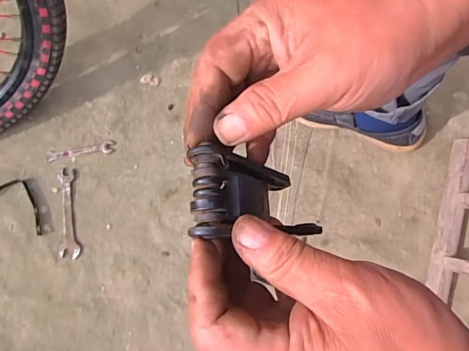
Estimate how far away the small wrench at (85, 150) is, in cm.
70.1
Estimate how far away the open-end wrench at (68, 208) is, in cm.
68.0
